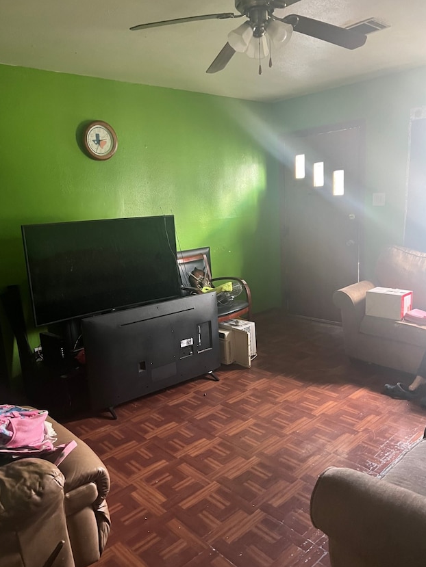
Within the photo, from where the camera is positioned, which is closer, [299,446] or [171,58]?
[299,446]

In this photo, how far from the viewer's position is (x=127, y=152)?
3.62 metres

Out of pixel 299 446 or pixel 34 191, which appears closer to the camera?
pixel 299 446

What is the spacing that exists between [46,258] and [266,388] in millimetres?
1814

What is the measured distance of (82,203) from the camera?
339 cm

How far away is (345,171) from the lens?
434 centimetres

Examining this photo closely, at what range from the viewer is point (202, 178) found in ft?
13.8

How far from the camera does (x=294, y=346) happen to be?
13.2 feet

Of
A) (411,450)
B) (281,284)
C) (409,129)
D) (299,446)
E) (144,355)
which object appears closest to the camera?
(411,450)

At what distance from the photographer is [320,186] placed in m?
4.56

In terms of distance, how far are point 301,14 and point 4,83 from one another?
201cm

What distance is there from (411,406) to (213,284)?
2.28 metres

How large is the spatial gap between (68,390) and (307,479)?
1.67m

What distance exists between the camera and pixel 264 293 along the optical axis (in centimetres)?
501

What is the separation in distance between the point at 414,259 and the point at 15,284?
317 centimetres

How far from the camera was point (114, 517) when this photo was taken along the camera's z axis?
195 centimetres

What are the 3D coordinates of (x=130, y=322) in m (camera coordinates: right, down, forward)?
(-0.56, 0.26, 2.89)

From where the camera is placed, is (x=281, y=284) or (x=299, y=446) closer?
(x=299, y=446)

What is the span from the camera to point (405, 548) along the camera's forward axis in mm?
1002

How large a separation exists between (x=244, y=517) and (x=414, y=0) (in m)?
2.75

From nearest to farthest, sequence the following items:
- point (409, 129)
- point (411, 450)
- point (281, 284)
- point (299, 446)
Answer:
point (411, 450) → point (299, 446) → point (409, 129) → point (281, 284)

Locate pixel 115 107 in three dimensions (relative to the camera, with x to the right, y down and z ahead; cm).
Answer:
(-81, -145, 351)

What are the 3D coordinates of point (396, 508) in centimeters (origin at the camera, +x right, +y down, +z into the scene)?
(45, 55, 104)
